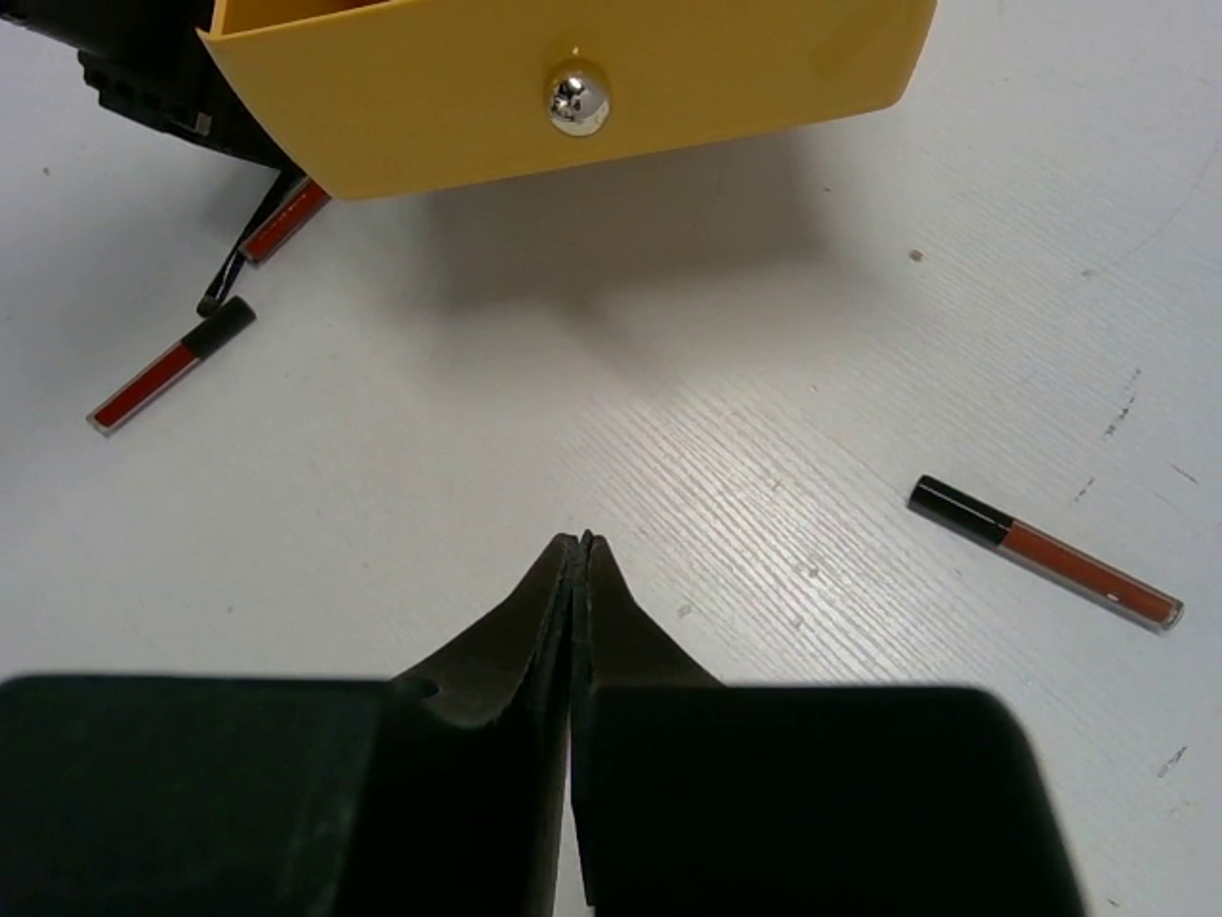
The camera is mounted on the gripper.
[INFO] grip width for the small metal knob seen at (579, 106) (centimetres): 2.0
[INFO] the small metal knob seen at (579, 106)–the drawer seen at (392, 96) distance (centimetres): 6.3
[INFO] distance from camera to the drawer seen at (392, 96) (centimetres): 24.5
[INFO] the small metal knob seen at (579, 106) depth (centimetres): 23.7
